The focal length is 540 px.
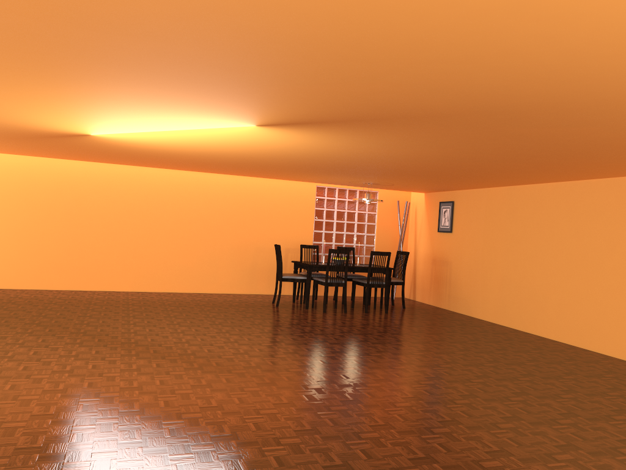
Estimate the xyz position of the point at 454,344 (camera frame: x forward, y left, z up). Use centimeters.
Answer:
(525, -137, -106)

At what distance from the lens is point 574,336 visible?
5604 millimetres

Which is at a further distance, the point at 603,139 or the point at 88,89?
the point at 603,139

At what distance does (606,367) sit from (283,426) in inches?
129

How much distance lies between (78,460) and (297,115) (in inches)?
85.3

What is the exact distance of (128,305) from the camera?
640 centimetres

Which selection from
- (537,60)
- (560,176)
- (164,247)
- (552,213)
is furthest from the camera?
(164,247)

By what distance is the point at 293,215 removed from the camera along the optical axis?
8326 mm

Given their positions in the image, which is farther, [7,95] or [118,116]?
[118,116]

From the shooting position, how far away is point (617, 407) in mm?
3523

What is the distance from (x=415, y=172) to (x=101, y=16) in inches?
175

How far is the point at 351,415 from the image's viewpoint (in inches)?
119

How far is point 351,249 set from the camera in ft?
26.7

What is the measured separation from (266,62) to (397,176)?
169 inches

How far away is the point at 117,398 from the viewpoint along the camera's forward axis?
3071mm

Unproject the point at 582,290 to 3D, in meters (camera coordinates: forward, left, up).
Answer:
(5.54, -2.75, -0.57)

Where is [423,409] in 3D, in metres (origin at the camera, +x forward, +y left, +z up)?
(3.23, -0.66, -1.04)

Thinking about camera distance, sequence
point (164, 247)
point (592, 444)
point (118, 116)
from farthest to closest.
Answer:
1. point (164, 247)
2. point (118, 116)
3. point (592, 444)

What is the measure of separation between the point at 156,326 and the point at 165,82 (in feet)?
10.1

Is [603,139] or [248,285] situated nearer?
[603,139]

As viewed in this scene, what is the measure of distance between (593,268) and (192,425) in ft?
14.4

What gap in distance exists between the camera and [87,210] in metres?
7.36

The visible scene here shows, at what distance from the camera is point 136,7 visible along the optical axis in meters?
1.78
